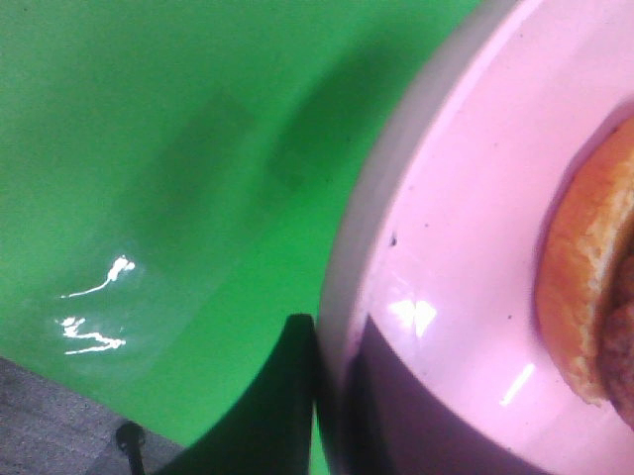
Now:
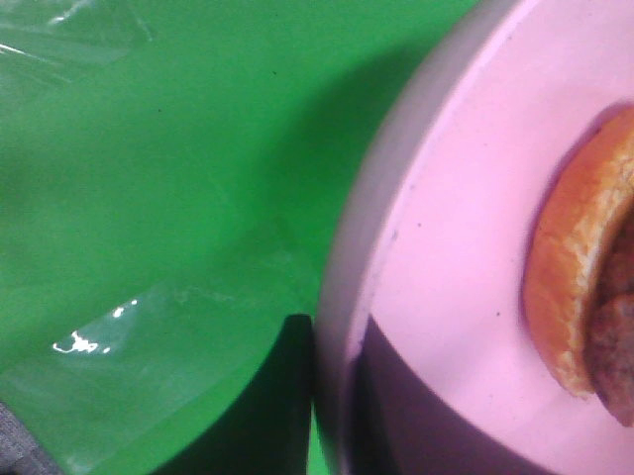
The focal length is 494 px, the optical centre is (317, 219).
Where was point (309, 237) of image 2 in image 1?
[270, 102]
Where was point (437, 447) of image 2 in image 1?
on the gripper
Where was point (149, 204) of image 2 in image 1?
[70, 117]
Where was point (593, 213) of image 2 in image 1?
moved
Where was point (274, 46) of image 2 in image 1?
out of view
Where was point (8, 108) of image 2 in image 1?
out of view
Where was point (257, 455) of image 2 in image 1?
on the gripper
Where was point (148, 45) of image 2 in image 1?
out of view
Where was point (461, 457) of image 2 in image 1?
on the gripper
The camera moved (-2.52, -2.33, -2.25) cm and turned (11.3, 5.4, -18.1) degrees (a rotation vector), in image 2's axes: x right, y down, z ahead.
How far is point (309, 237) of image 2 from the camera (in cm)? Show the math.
In image 1: (270, 102)
Lens distortion: small
Without the rotation = (270, 102) rotated by (-11.3, -5.4, 18.1) degrees = (248, 184)
Disparity in x = 248 - 309 = -61 px
Pixels from centre = 248 - 317 = -69 px
Depth = (focal length · move right - pixels from centre · move ahead) / disparity = (494 · (-2.52) - (-69) · (-2.25)) / (-61) = (-1244.88 - 155.25) / (-61) = -1400.13 / (-61) = 23.0 cm
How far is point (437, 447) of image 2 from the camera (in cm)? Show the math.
In image 1: it moves with the camera, so can't triangulate
Estimated depth ≈ 6.8 cm
